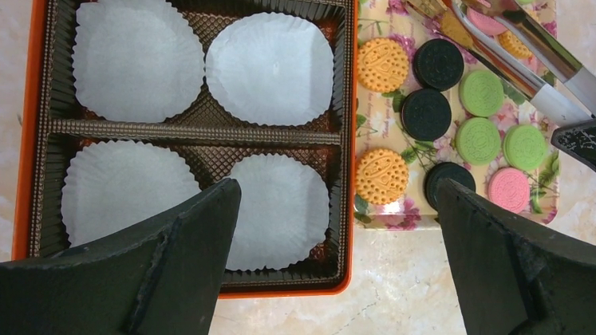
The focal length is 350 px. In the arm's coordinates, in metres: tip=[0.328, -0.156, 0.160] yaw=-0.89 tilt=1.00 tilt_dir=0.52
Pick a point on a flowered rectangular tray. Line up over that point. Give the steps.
Flowered rectangular tray: at (407, 214)
Where the gripper would land: (297, 185)
Offset right in the picture ≈ 0.099 m
Offset up in the picture ≈ -0.026 m
Picture right, in the arm's axes = (cos(yaw), sin(yaw)) = (cos(-0.89), sin(-0.89)) = (0.629, -0.777)
Picture up, in the arm's axes = (-sin(yaw), cos(yaw)) = (0.777, 0.629)
Move = offset right · picture right + offset up · picture up = 0.099 · (0.629, -0.777) + (-0.026) · (0.777, 0.629) = (0.042, -0.093) m
Target = tip + move = (0.328, -0.156) + (0.042, -0.093) = (0.370, -0.249) m
Distance to move = √(0.042² + (-0.093)²) = 0.102 m
Lined up before the move (within 0.02 m)? 0.102 ≥ 0.02, so no
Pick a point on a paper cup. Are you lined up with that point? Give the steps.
Paper cup: at (137, 51)
Where the gripper would land: (297, 185)
Offset right in the picture ≈ -0.124 m
Offset up in the picture ≈ 0.102 m
Picture right, in the arm's axes = (cos(yaw), sin(yaw)) = (cos(-0.89), sin(-0.89)) = (0.629, -0.777)
Picture up, in the arm's axes = (-sin(yaw), cos(yaw)) = (0.777, 0.629)
Move = offset right · picture right + offset up · picture up = -0.124 · (0.629, -0.777) + 0.102 · (0.777, 0.629) = (0.001, 0.161) m
Target = tip + move = (0.328, -0.156) + (0.001, 0.161) = (0.329, 0.005) m
Distance to move = √(0.001² + 0.161²) = 0.161 m
Lined up (within 0.02 m)? 0.161 ≥ 0.02, so no
